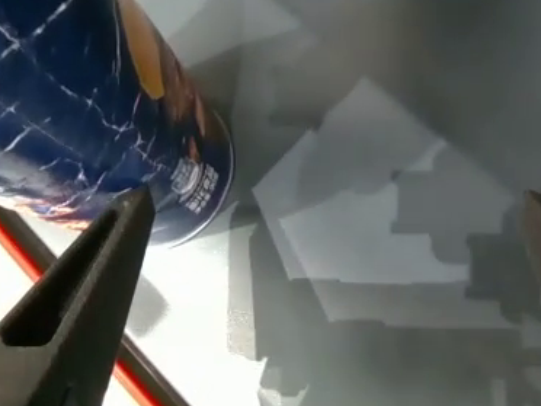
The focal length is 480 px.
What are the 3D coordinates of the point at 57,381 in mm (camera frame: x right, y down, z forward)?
(-33, 28, 75)

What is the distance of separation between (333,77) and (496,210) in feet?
0.290

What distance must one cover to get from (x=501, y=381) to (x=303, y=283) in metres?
0.083

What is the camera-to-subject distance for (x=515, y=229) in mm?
180

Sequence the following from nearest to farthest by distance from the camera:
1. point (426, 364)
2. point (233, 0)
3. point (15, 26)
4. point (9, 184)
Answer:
point (15, 26) < point (9, 184) < point (426, 364) < point (233, 0)

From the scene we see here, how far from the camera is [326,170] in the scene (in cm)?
19.6

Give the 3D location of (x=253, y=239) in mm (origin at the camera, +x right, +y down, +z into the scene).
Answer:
(-6, 15, 193)

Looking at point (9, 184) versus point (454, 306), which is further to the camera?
point (454, 306)

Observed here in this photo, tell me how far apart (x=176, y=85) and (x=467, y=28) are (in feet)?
0.449

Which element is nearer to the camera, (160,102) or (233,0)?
(160,102)

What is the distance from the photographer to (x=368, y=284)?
0.599ft

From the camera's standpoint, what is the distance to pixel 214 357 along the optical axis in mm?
184

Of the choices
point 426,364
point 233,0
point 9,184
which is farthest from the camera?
point 233,0

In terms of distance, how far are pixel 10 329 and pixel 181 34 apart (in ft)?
0.559

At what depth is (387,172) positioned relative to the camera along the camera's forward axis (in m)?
0.192

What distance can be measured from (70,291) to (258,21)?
0.540 feet

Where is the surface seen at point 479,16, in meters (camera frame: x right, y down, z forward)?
(0.092, -0.082, 0.203)

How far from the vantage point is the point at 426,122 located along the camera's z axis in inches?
7.69

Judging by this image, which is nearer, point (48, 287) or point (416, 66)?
point (48, 287)

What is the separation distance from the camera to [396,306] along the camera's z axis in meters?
0.179

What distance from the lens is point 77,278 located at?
9.3 centimetres

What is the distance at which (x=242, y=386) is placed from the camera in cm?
18.0
